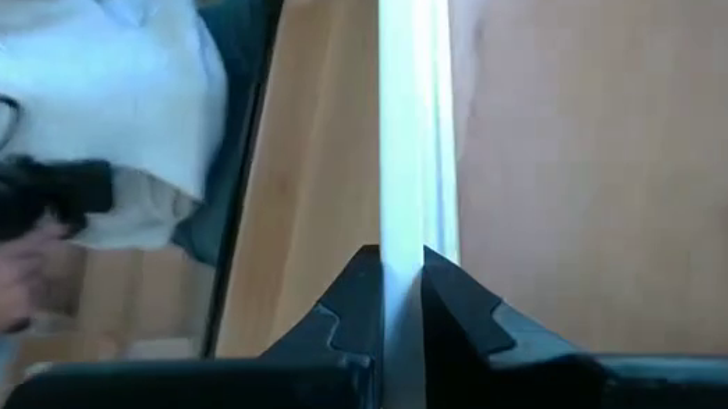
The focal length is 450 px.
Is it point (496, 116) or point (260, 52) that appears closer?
point (496, 116)

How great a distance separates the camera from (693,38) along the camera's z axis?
101 millimetres

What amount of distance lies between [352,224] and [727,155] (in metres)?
0.117

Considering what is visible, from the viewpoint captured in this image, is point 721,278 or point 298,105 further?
point 298,105

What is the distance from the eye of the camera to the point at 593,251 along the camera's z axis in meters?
0.110

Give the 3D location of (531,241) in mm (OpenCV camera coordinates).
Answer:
(45, 10, 122)

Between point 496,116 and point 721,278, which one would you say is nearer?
point 721,278

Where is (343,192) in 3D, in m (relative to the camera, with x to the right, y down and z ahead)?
(-0.009, -0.005, 0.185)

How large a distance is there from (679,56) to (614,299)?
5.7 centimetres

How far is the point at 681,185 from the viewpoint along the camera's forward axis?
0.099 m

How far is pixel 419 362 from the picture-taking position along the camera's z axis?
0.277ft

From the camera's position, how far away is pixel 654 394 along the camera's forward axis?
36 millimetres

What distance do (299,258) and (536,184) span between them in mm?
112

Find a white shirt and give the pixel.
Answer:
(78, 92)

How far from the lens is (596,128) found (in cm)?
11.4

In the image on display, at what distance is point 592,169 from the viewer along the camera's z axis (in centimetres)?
11.3

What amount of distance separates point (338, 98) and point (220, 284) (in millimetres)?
132

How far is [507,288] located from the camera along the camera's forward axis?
12.5 cm
